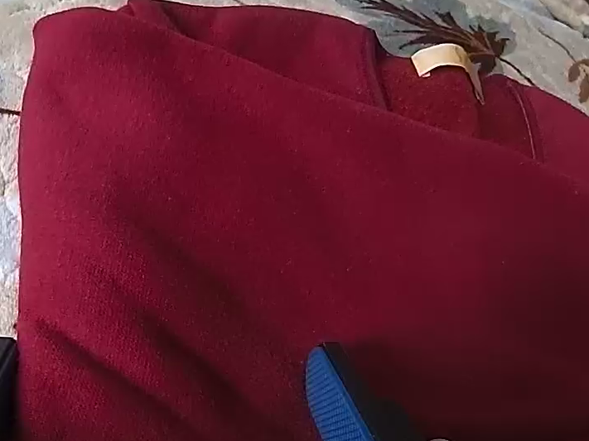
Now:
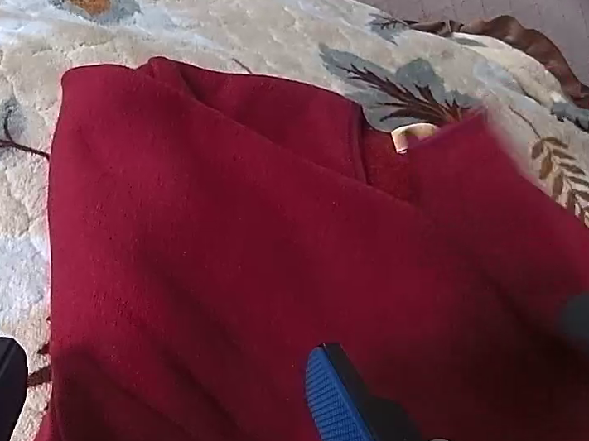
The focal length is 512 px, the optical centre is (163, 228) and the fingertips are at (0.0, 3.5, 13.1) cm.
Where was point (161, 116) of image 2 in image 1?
[139, 53]
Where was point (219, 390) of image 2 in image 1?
[217, 358]
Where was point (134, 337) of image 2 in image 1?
[107, 302]
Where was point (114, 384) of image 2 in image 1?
[83, 358]
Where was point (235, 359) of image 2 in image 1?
[236, 318]
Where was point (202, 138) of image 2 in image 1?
[189, 73]
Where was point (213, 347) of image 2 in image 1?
[208, 305]
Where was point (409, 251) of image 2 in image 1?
[440, 176]
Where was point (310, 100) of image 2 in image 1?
[315, 27]
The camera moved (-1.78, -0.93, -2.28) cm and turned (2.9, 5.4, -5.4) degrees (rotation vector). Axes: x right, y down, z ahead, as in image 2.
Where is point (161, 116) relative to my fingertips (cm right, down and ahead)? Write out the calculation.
Same point in image 1: (139, 53)
Lens distortion: small
Without the rotation = (139, 53) rotated by (-2.9, -5.4, 5.4) degrees = (106, 77)
Parallax in x = 106 - 161 = -55 px
Pixels from centre = 106 - 163 = -57 px
Depth = (focal length · move right - pixels from centre · move ahead) / parallax = (512 · (-1.78) - (-57) · (-2.28)) / (-55) = (-911.36 - 129.96) / (-55) = -1041.32 / (-55) = 18.9 cm
Right of the camera = (x - centre x) · depth / focal length = (161 - 163) · 18.9 / 512 = -0.1 cm
Down from the camera = (y - centre y) · depth / focal length = (116 - 228) · 18.9 / 512 = -4.1 cm
From the fingertips = (right, down, depth) - fingertips = (-0.1, -4.1, 18.9) - (0.0, 3.5, 13.1) = (-0.1, -7.6, 5.8) cm
If I closed now, would that point be between the fingertips? no
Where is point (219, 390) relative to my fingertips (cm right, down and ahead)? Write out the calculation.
Same point in image 1: (217, 358)
Lens distortion: small
Without the rotation = (217, 358) rotated by (-2.9, -5.4, 5.4) degrees = (155, 388)
Parallax in x = 155 - 219 = -64 px
Pixels from centre = 155 - 163 = -8 px
Depth = (focal length · move right - pixels from centre · move ahead) / parallax = (512 · (-1.78) - (-8) · (-2.28)) / (-64) = (-911.36 - 18.24) / (-64) = -929.6 / (-64) = 14.5 cm
Right of the camera ≈ 1.7 cm
Down from the camera ≈ 4.8 cm
From the fingertips = (right, down, depth) - fingertips = (1.7, 4.8, 14.5) - (0.0, 3.5, 13.1) = (1.7, 1.3, 1.4) cm
If I closed now, would that point be between the fingertips? maybe
